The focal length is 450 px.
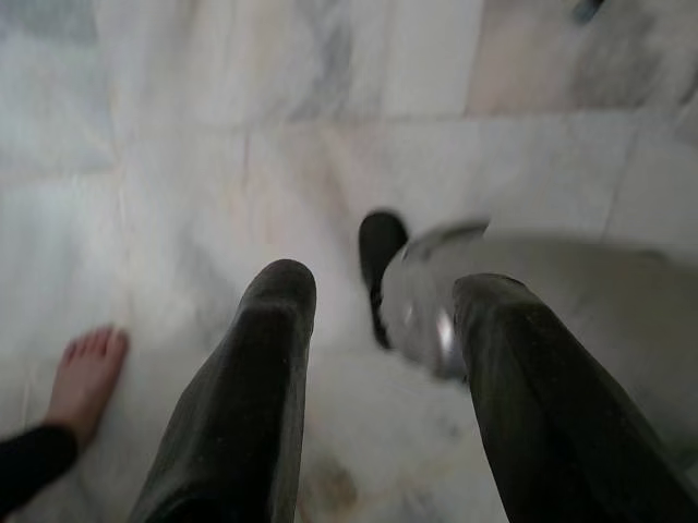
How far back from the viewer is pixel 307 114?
0.603 m

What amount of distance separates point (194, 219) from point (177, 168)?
7.5 cm

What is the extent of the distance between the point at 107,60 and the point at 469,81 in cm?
50.2

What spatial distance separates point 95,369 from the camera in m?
0.621

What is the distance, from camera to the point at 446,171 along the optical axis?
0.600 metres

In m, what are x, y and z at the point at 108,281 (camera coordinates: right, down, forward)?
(-0.352, 0.033, 0.634)

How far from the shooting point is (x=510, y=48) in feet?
1.920

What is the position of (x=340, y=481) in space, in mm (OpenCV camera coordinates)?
(-16, 324, 636)

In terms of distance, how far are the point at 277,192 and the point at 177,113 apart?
0.178 m

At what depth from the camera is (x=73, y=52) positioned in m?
0.614

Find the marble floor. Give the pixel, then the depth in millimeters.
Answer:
(219, 131), 610 millimeters

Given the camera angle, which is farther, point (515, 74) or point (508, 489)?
point (515, 74)

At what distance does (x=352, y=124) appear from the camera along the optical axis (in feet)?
1.972

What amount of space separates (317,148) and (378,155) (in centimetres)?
8.4

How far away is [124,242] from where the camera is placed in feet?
2.060

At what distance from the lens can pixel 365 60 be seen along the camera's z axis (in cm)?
59.4
